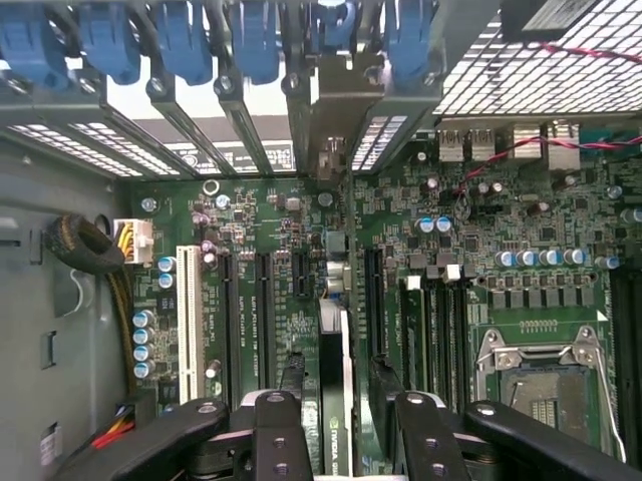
* **camera range to the motherboard near (272, 251):** 22.5cm.
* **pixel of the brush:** No brush in this image.
* **front-most of the spot at pixel (466, 118), the spot at pixel (523, 94):** The spot at pixel (523, 94).
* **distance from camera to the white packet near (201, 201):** No white packet in view.
